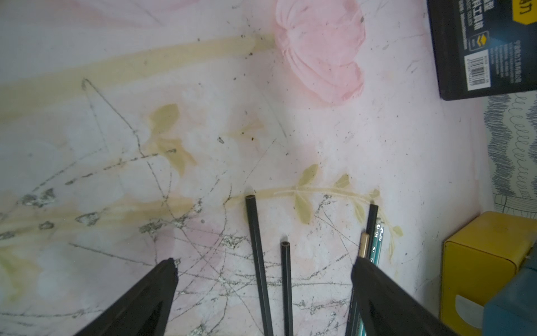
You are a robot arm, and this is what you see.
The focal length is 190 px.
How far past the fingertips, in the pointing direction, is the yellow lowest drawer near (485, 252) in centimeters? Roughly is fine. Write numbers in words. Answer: Twelve centimetres.
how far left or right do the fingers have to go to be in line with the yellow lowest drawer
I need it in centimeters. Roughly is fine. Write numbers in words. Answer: Thirty-one centimetres right.
